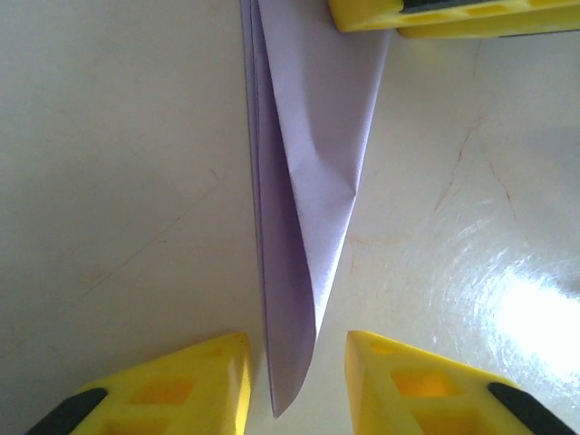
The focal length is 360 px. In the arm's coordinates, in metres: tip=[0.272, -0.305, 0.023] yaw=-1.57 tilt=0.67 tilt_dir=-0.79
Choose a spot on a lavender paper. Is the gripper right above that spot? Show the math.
Lavender paper: pixel (299, 227)
Where the gripper would land: (283, 341)
Gap right in the picture ~ 0.005 m
Gap up in the picture ~ 0.031 m
Picture right, in the arm's axes = (cos(yaw), sin(yaw)) = (cos(-1.57), sin(-1.57)) = (0.001, -1.000)
Picture up, in the arm's axes = (-sin(yaw), cos(yaw)) = (1.000, 0.001)
Move = gap right * picture right + gap up * picture up = 0.005 * (0.001, -1.000) + 0.031 * (1.000, 0.001) = (0.031, -0.005) m
Target = tip + move = (0.272, -0.305) + (0.031, -0.005) = (0.303, -0.310) m
Distance to move = sqrt(0.031**2 + (-0.005)**2) = 0.031 m
Lined up (within 0.02 m)? 0.031 >= 0.02, so no
